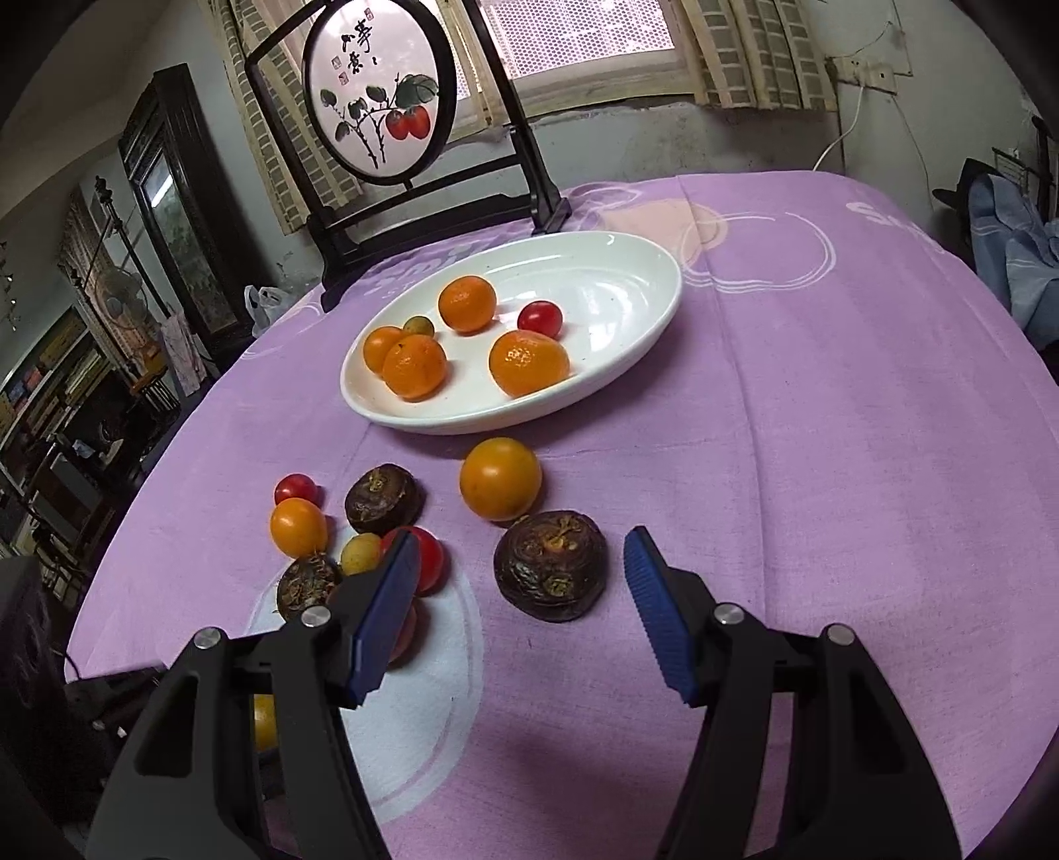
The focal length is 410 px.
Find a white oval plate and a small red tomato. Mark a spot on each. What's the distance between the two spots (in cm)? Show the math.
White oval plate: at (615, 285), depth ≈ 29.7 cm
Small red tomato: at (542, 317), depth ≈ 25.5 cm
Offset in the image plane ≈ 7.2 cm
Depth offset = 29.7 − 25.5 = 4.2 cm
Total distance = √(offset in the image plane² + depth offset²) = √(7.2² + 4.2²) = 8.3 cm
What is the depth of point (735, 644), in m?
0.064
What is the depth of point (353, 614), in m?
0.077
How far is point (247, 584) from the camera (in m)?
0.205
